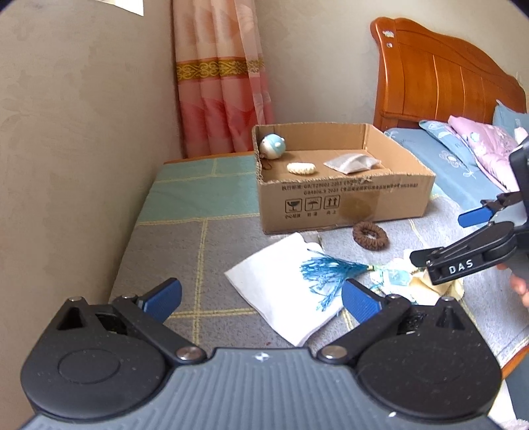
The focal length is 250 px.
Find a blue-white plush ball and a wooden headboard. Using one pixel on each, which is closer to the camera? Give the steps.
Blue-white plush ball: pixel (271, 146), depth ≈ 43.6 cm
Wooden headboard: pixel (446, 72), depth ≈ 90.6 cm
Depths: 43.6 < 90.6
Closer: blue-white plush ball
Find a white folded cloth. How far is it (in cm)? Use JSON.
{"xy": [281, 291], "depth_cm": 23.7}
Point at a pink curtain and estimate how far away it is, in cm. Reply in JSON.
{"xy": [221, 82], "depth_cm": 70.0}
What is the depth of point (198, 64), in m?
0.652
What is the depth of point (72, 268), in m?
0.202
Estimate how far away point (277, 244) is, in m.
0.270
